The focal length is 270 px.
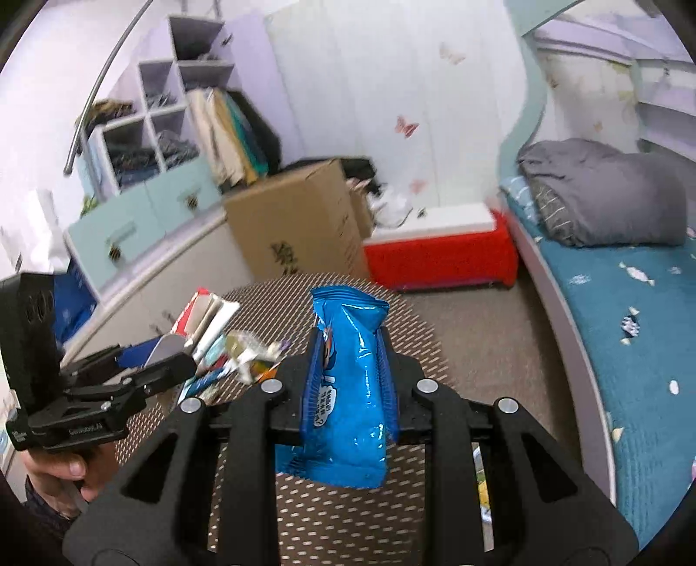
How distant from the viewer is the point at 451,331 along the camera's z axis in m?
1.18

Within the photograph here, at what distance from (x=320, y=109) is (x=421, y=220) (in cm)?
85.8

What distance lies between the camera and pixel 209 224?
3.303 ft

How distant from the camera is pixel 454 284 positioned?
1348mm

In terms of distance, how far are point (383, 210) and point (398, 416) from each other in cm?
135.3

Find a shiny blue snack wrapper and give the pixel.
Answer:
[348,392]

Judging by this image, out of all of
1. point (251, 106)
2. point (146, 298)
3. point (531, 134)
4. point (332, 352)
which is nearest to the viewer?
point (332, 352)

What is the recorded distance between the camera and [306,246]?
3.382ft

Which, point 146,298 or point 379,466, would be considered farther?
point 146,298

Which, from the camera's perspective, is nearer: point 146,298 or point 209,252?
point 146,298

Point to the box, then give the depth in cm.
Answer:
[204,317], 16.2 cm

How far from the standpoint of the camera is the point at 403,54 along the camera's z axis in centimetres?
106.5

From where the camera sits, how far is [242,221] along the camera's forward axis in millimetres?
1032

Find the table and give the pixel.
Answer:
(404, 348)

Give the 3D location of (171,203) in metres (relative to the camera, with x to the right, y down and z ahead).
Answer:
(-0.718, -0.262, 0.887)

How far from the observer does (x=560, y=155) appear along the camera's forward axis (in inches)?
35.40

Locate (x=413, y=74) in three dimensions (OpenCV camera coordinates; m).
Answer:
(0.341, -1.029, 1.120)

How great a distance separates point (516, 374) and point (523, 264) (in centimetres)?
71.4

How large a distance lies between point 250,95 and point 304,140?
0.46 m

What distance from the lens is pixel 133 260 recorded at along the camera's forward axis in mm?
729
